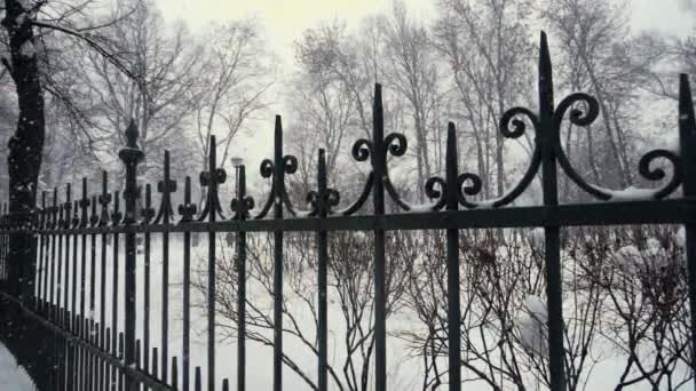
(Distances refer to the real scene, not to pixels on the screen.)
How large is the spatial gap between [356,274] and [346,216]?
4.67 metres

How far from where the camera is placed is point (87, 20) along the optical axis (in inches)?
253

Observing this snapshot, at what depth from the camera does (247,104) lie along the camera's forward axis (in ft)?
78.6

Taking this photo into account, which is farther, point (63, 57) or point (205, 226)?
point (63, 57)

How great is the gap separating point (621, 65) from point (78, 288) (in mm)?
16222

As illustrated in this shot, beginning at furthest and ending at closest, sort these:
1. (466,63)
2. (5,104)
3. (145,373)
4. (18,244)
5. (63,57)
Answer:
1. (466,63)
2. (5,104)
3. (63,57)
4. (18,244)
5. (145,373)

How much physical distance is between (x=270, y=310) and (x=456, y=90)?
1469 centimetres

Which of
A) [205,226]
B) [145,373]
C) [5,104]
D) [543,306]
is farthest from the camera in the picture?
[5,104]

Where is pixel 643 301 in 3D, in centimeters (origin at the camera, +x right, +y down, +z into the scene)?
(232, 83, 375)

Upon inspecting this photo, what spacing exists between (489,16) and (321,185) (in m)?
18.8

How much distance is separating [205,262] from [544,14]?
12.9 m

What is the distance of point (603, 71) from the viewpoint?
15172 mm

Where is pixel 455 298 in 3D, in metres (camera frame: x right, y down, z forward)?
(0.25, 0.24, 1.11)

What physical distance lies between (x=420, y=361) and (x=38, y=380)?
15.4 ft

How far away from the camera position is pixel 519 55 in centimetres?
1731

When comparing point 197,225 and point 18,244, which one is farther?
point 18,244

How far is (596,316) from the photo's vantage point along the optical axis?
4590 mm

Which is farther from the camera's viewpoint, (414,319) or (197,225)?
(414,319)

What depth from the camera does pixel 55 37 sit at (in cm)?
699

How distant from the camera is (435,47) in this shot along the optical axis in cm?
1866

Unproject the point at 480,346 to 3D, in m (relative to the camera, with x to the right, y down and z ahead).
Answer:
(1.85, 2.12, 6.70)

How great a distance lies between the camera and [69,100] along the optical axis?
6340 mm

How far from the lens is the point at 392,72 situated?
21.7m
